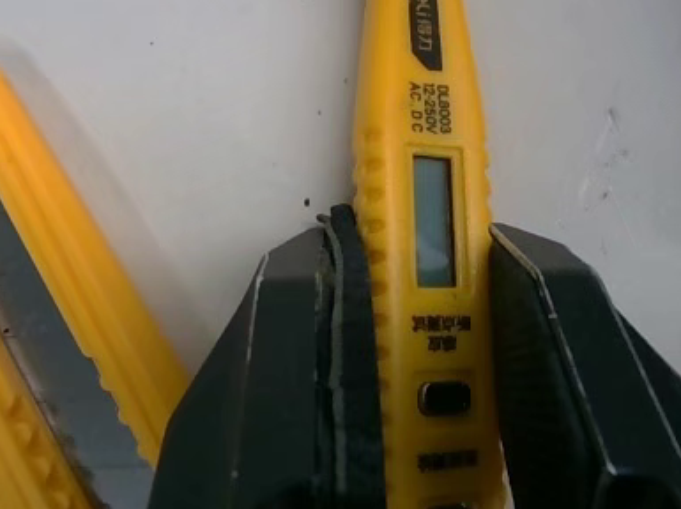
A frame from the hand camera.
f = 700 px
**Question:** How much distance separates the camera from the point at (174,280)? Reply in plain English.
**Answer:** The distance from the camera to the point at (174,280) is 10.1 cm.

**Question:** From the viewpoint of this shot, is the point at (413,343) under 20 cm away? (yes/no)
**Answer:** yes

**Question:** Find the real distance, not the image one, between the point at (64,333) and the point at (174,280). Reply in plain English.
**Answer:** The vector from the point at (64,333) to the point at (174,280) has a length of 1.6 cm.

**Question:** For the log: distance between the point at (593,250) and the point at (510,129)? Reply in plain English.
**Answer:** Measured in 3D, the distance from the point at (593,250) to the point at (510,129) is 2.2 cm.

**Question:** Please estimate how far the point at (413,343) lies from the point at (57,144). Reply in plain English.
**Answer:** The point at (413,343) and the point at (57,144) are 6.1 cm apart.

